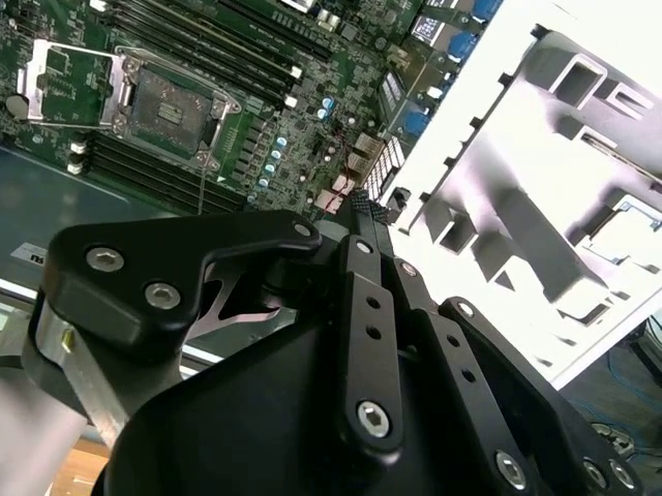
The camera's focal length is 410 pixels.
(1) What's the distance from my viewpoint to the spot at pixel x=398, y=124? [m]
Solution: 0.226 m.
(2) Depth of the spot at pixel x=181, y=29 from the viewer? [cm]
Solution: 30.1 cm.
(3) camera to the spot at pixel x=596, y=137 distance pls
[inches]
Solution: 12.8 in.
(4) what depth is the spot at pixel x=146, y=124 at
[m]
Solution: 0.339 m.
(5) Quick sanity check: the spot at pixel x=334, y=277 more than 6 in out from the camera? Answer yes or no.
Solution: No.
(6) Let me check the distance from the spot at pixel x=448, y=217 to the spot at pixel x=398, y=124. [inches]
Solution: 6.0 in.
